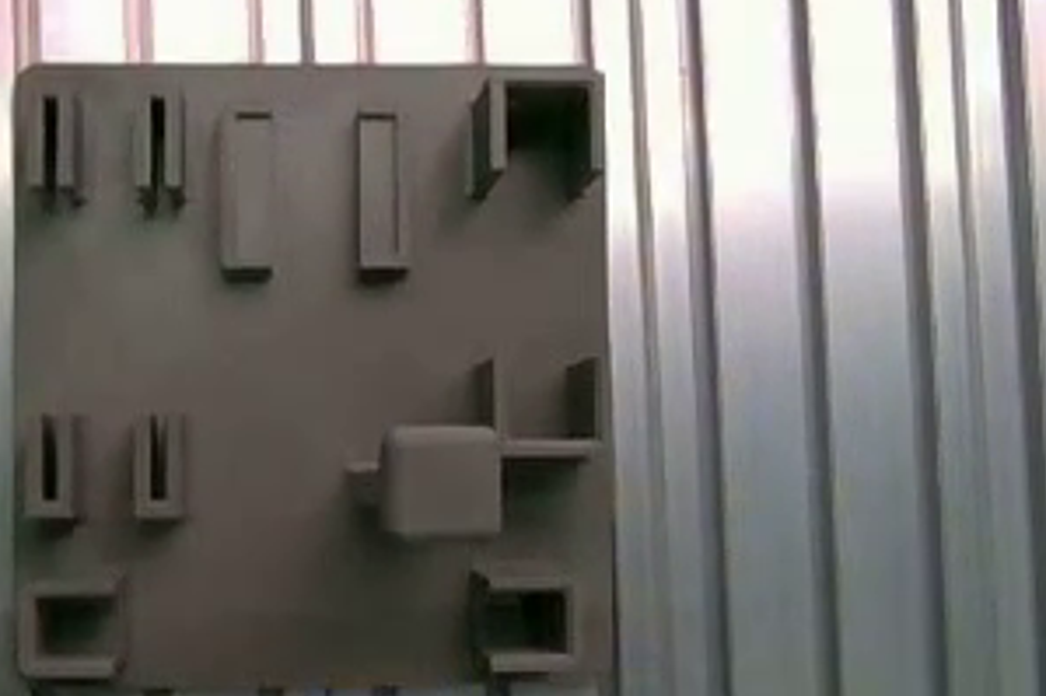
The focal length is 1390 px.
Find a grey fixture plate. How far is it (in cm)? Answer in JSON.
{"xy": [292, 271], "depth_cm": 47.8}
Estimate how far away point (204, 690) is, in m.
0.476
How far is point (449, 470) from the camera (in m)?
0.344
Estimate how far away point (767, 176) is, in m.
0.499
